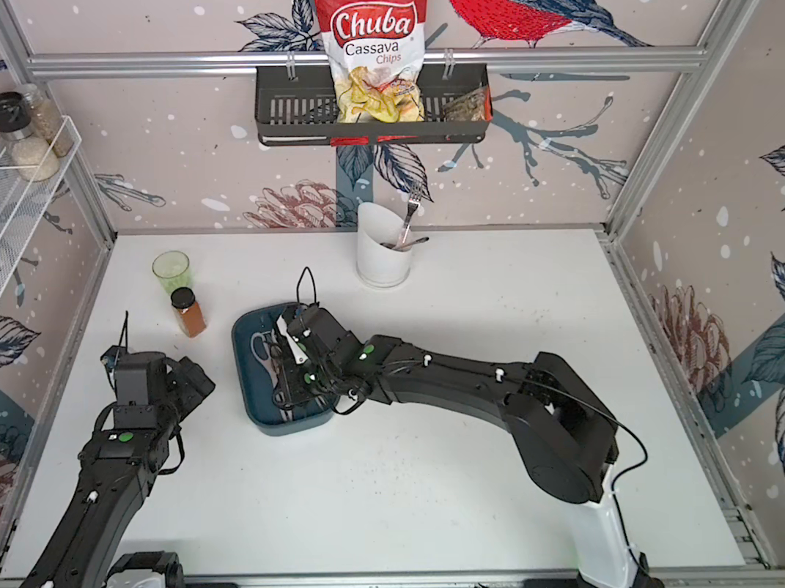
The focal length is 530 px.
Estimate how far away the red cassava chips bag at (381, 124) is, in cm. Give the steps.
Endpoints: (338, 124), (424, 123)
Physical size ≈ 14.6 cm
Size in pixels = √((424 - 338)² + (124 - 123)²) = 86 px
Depth = focal length · physical size / size in pixels = 530 · 14.6 / 86 = 90.0 cm
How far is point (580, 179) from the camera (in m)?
1.197
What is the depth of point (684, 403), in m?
0.981
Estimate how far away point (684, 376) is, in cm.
103.5
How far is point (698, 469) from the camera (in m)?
0.879
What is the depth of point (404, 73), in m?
0.875
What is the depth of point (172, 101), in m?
1.036
